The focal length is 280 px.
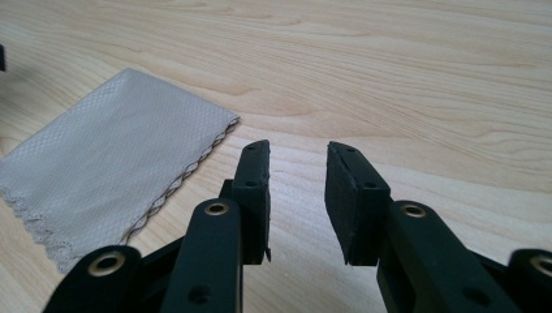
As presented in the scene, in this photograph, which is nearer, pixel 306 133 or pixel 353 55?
pixel 306 133

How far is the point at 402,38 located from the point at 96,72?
0.874 ft

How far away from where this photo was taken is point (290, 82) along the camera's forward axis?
8.26 inches

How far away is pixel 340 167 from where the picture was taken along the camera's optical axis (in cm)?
8.2

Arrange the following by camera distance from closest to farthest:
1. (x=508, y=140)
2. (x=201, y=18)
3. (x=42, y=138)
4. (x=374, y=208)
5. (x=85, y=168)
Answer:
(x=374, y=208), (x=508, y=140), (x=85, y=168), (x=42, y=138), (x=201, y=18)

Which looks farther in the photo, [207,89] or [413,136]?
[207,89]

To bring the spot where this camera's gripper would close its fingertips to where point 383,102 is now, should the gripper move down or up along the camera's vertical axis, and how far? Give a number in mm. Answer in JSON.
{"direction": "up", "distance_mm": 42}

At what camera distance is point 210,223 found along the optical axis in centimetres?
6.6

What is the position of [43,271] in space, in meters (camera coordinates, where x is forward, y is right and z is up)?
(0.146, -0.120, -0.060)

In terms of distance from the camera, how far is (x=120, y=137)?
19.8cm

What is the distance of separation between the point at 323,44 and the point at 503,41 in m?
0.132

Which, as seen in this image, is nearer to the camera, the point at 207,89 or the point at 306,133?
the point at 306,133

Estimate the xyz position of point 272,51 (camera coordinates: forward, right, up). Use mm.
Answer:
(237, -2, 88)

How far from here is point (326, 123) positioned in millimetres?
182

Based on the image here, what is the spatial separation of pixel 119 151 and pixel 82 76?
0.384 ft

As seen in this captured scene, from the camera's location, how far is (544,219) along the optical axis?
0.423ft

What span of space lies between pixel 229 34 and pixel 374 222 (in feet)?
0.794

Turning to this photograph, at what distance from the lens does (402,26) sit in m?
0.235

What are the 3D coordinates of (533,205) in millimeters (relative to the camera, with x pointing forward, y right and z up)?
(133, 122, -23)

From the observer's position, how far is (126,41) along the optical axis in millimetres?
282

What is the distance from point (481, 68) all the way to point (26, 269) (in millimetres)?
301

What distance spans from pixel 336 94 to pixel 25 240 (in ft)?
0.682

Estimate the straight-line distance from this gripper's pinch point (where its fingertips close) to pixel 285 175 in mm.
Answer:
49

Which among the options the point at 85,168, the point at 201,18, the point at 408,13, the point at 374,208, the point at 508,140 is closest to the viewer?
the point at 374,208

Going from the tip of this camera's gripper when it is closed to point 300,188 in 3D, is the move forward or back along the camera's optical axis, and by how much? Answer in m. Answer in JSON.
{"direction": "forward", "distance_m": 0.043}

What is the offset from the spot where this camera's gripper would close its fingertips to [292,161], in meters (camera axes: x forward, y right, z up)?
(0.055, 0.001, 0.004)

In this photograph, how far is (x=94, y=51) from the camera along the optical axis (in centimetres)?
27.9
